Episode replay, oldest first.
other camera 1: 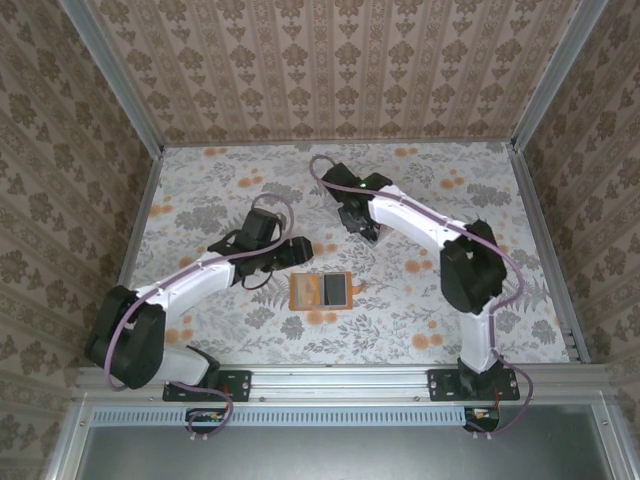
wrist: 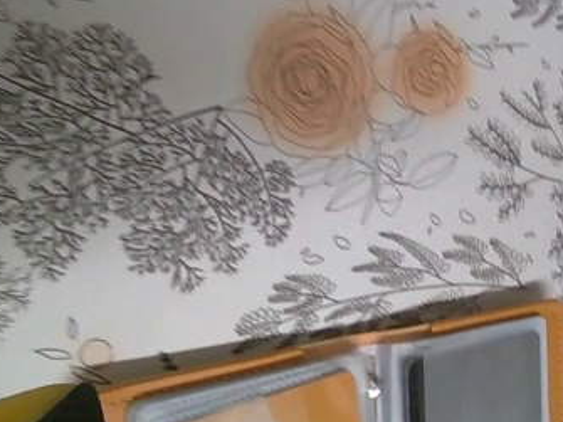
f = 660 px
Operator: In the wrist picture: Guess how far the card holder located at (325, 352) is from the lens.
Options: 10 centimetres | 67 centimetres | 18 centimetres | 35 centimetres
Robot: 18 centimetres
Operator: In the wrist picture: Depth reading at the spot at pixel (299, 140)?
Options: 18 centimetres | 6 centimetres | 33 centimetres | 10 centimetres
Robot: 18 centimetres
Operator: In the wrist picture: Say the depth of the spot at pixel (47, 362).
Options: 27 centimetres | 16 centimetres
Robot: 16 centimetres
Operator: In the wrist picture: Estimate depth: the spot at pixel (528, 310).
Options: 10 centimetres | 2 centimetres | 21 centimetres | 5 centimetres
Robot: 21 centimetres
